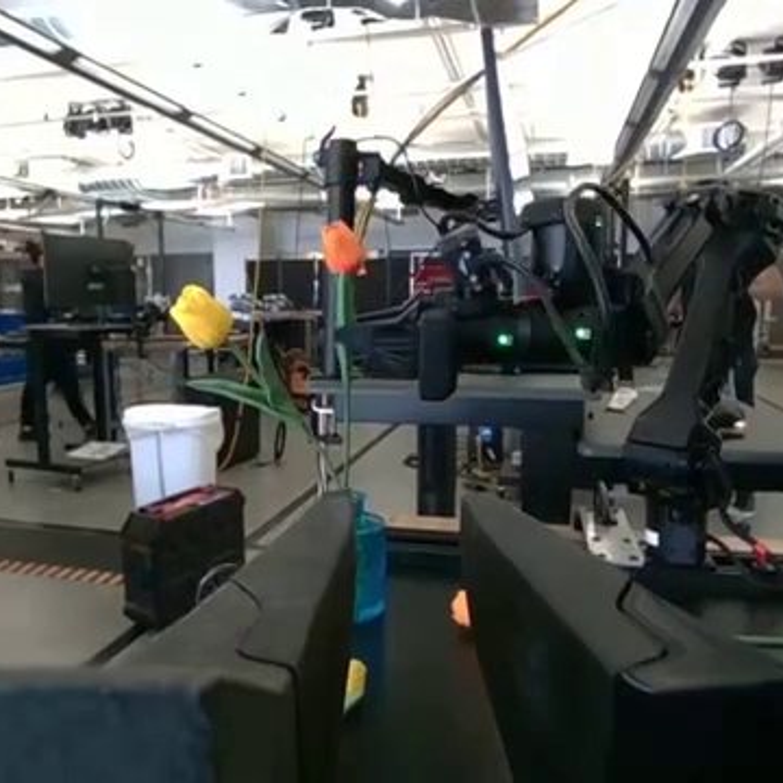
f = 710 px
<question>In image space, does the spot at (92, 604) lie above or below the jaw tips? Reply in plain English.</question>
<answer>In the image, the spot at (92, 604) is below the jaw tips.</answer>
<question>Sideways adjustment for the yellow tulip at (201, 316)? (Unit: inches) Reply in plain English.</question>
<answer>The side offset from the fingertips to the yellow tulip at (201, 316) works out to 5 inches left.</answer>
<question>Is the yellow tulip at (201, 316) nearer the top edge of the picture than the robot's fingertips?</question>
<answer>Yes.</answer>
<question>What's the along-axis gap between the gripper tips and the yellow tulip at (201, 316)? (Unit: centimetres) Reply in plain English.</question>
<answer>Along where the gripper points, the separation between its tips and the yellow tulip at (201, 316) is 40 centimetres.</answer>
